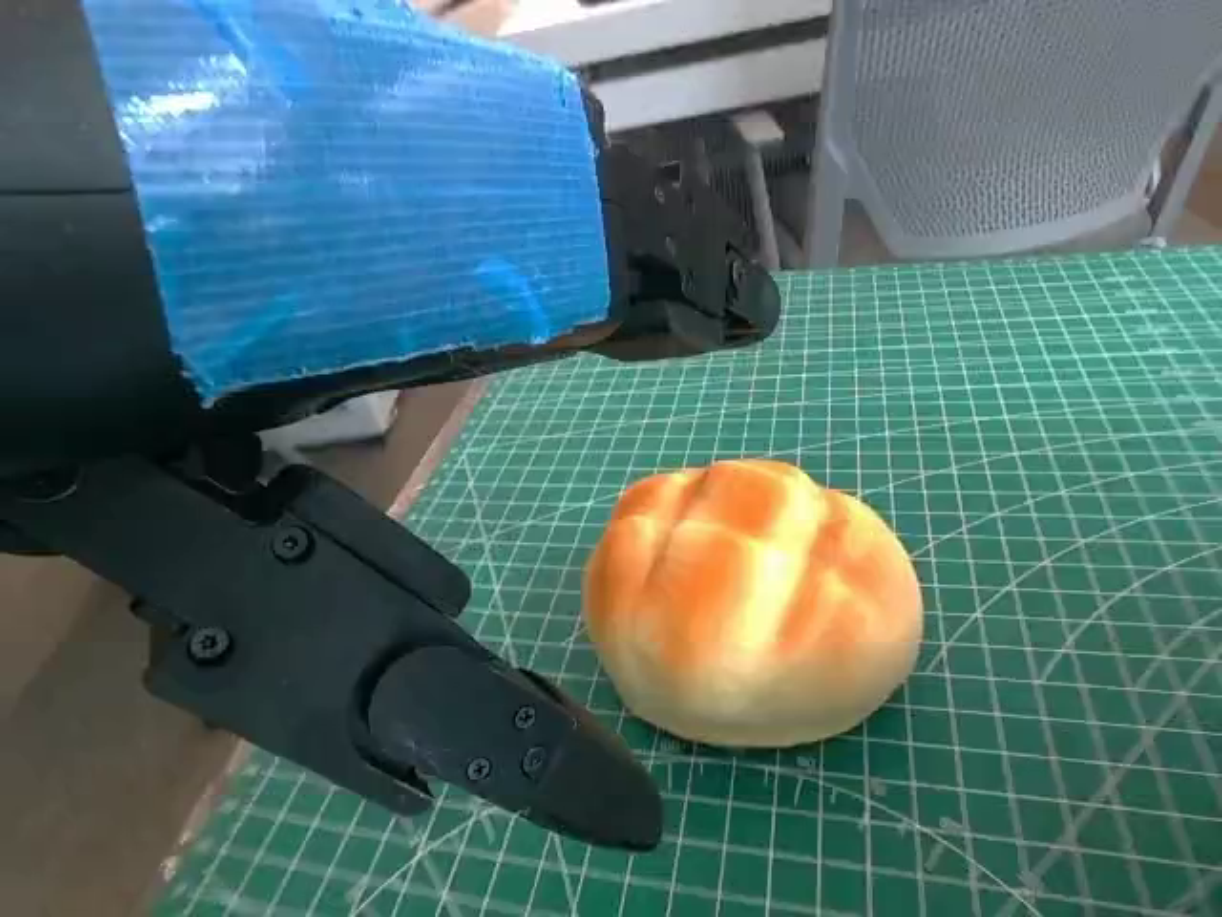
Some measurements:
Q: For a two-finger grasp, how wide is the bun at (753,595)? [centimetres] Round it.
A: 8
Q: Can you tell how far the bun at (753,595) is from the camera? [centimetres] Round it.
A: 15
